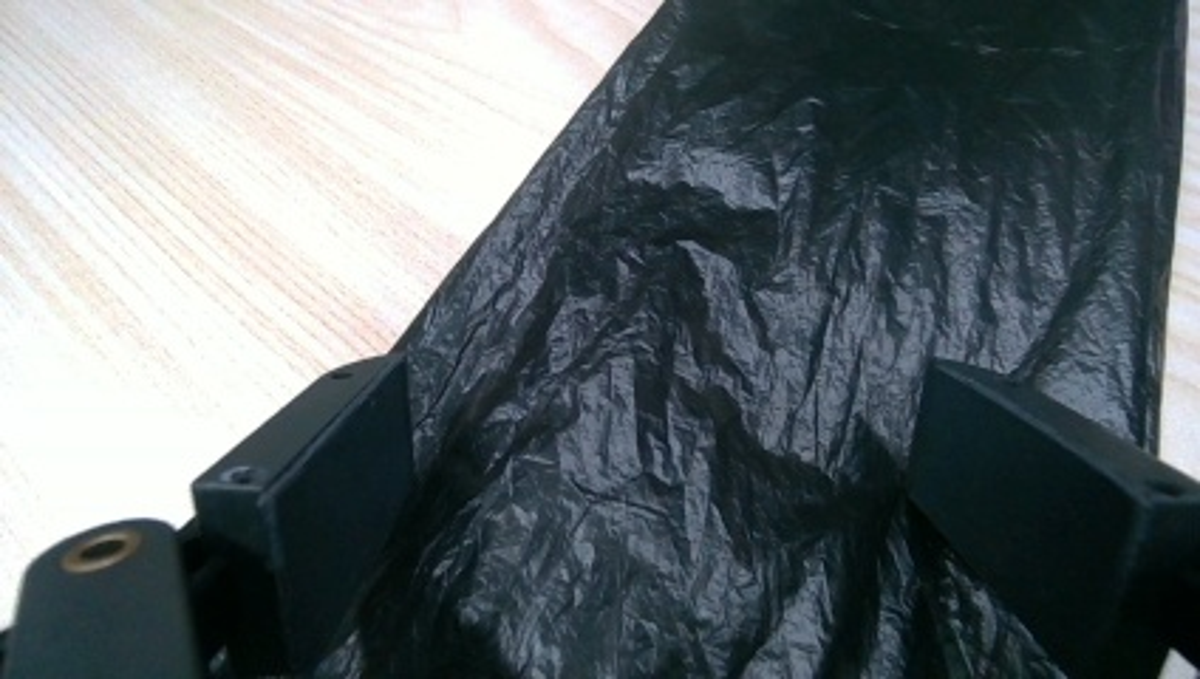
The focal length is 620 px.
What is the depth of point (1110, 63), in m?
0.149
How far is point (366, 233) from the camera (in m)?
0.126
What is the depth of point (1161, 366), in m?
0.110
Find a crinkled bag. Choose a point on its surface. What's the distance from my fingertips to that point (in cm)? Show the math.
Where the fingertips would meet: pixel (648, 375), depth ≈ 11.2 cm
Crinkled bag: pixel (737, 326), depth ≈ 11.5 cm
Ahead = object depth − fingertip depth = 11.5 − 11.2 = 0.3 cm
Right of the fingertips ≈ 1.7 cm
Down from the fingertips ≈ -0.9 cm
Straight-line distance = √(ahead² + right² + down²) = √(0.3² + 1.7² + (-0.9)²) = 1.9 cm
